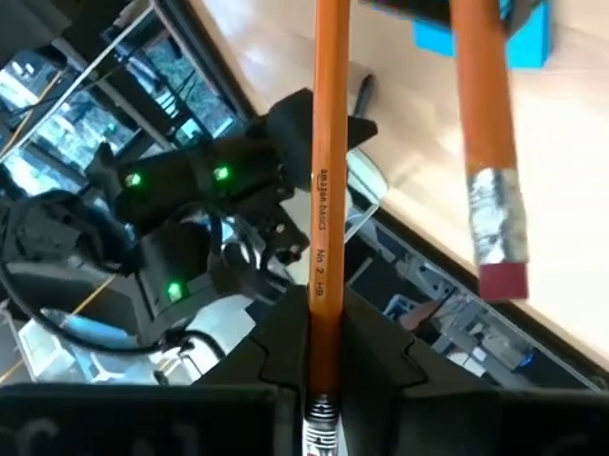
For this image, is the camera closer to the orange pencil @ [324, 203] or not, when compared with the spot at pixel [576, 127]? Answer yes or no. Yes
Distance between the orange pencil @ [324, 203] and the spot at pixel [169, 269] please 190 mm
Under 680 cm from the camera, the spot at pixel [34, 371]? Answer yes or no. Yes
